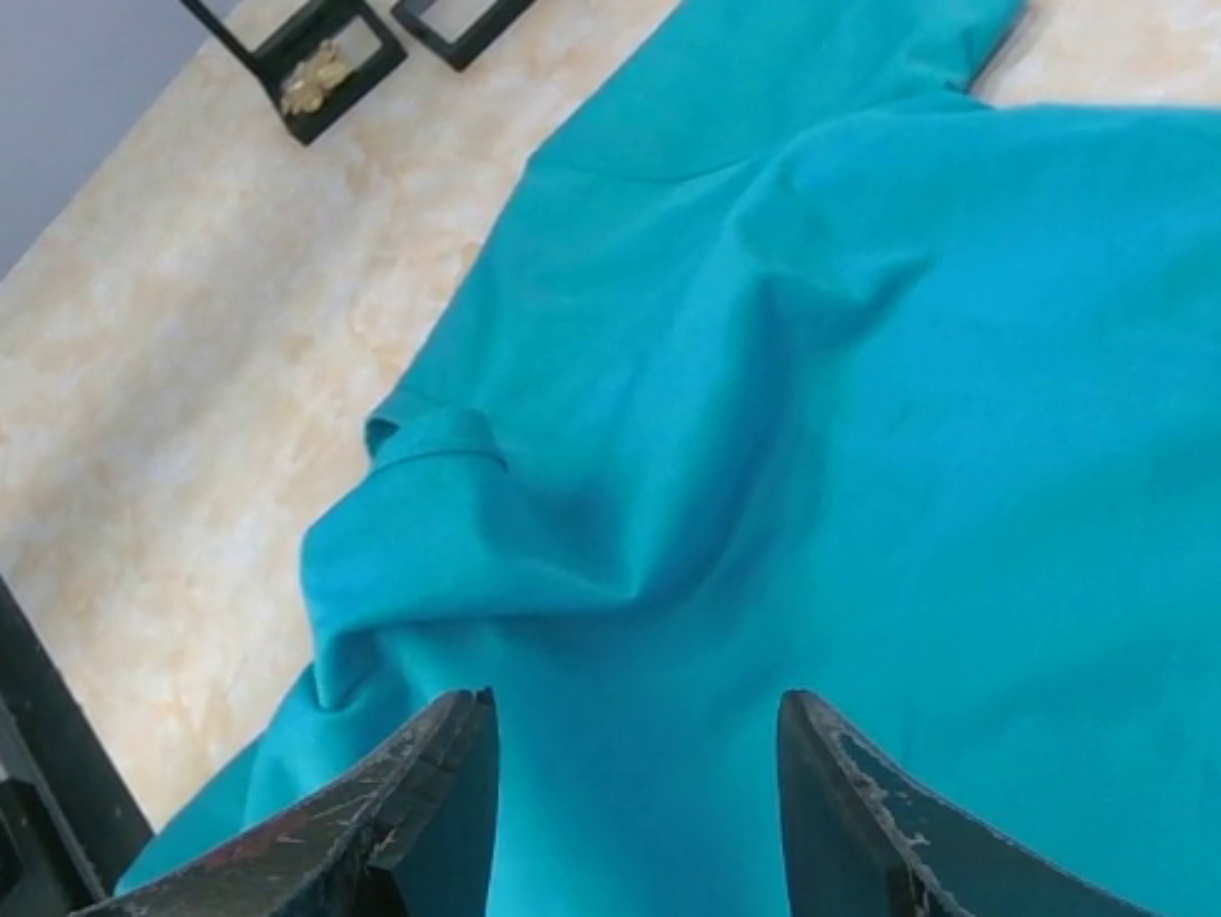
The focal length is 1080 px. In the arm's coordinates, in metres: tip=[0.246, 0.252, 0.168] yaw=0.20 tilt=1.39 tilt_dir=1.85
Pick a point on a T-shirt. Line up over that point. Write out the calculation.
T-shirt: pixel (1130, 439)
Where the gripper would land: (891, 913)
Error right in the image ≈ 0.080 m
Error up in the image ≈ 0.117 m
Image right, in the arm's axes = (cos(yaw), sin(yaw)) = (cos(0.20), sin(0.20)) = (0.980, 0.199)
Image up, in the arm's axes = (-sin(yaw), cos(yaw)) = (-0.199, 0.980)
Move = error right · image right + error up · image up = 0.080 · (0.980, 0.199) + 0.117 · (-0.199, 0.980) = (0.055, 0.131) m
Target = tip + move = (0.246, 0.252) + (0.055, 0.131) = (0.301, 0.383) m
Distance to move = √(0.055² + 0.131²) = 0.142 m
Lined up already (within 0.02 m)? 0.142 ≥ 0.02, so no
